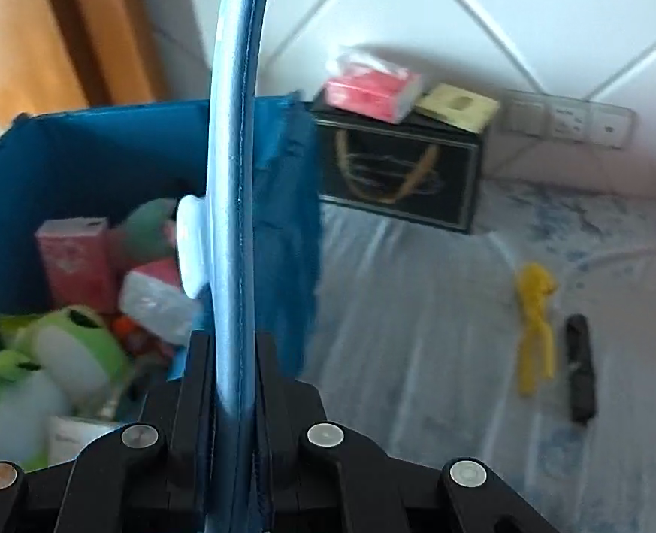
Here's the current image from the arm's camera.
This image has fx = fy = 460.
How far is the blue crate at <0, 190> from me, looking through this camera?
approx. 47.5 cm

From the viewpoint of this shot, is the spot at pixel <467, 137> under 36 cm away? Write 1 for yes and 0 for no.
0

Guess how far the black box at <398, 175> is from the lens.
approx. 70.1 cm

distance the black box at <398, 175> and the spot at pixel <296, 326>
approx. 36.4 cm

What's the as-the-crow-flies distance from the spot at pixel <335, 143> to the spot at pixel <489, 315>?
approx. 34.6 cm

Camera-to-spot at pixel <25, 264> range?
approx. 52.0 cm

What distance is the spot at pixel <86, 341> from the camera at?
approx. 40.4 cm

